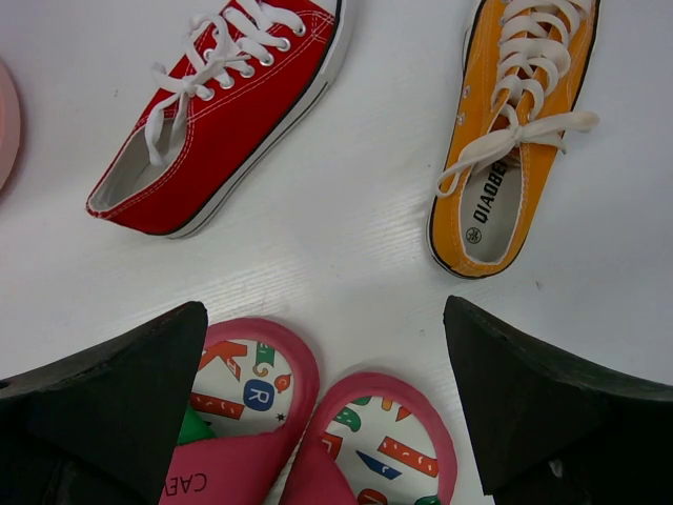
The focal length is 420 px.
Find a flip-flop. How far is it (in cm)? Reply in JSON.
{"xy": [376, 446], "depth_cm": 27.2}
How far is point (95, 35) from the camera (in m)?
0.342
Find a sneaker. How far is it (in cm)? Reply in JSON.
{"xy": [258, 63], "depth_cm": 27.5}
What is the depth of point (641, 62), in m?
0.302
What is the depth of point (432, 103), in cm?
31.4
